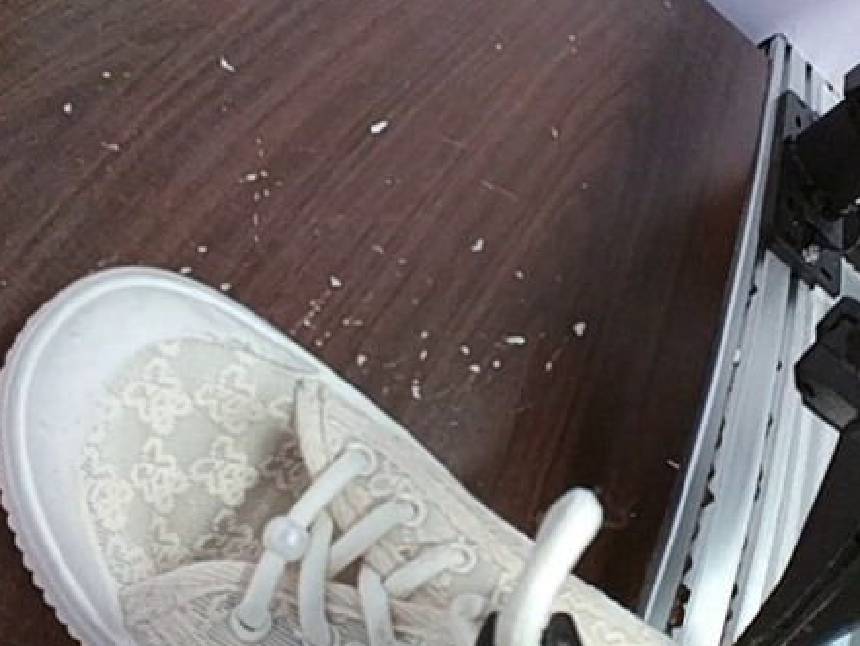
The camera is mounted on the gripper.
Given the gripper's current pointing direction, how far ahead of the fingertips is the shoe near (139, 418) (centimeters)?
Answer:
Approx. 4.1 centimeters
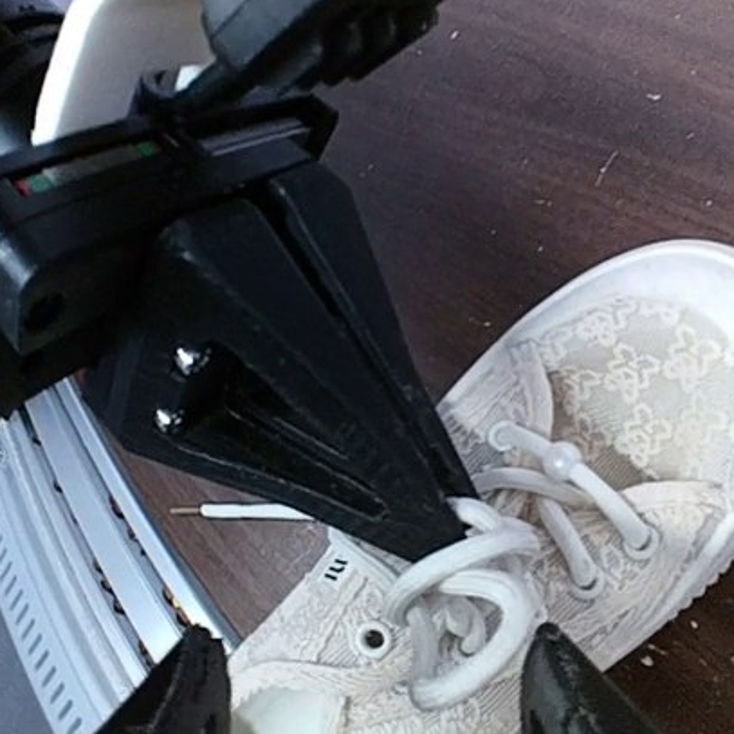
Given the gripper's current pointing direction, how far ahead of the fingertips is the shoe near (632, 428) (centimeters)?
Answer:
Approx. 6.9 centimeters
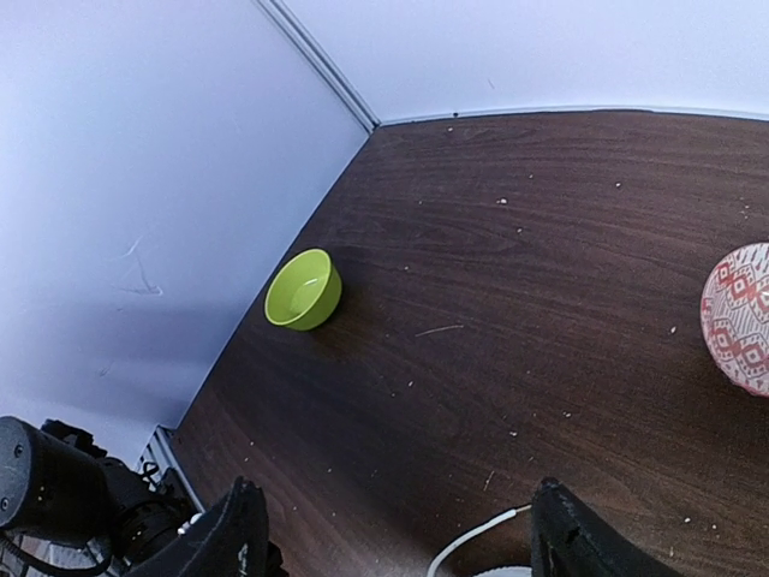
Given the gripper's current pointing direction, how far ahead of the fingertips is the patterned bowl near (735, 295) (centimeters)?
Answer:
Approx. 15.4 centimeters
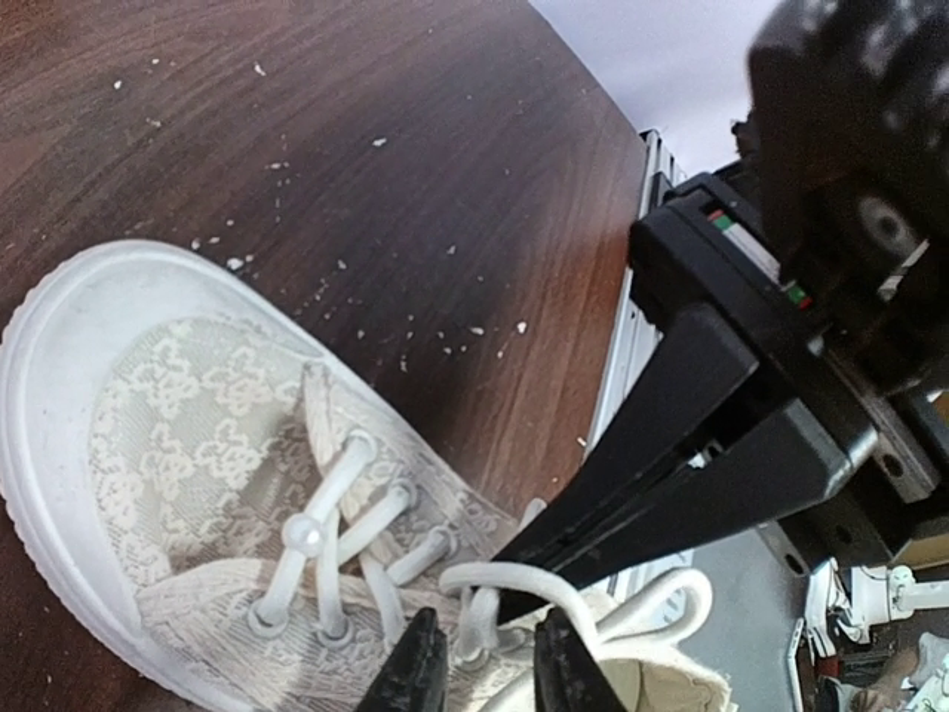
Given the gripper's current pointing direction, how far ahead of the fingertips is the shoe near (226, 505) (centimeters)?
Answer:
Approx. 1.7 centimeters
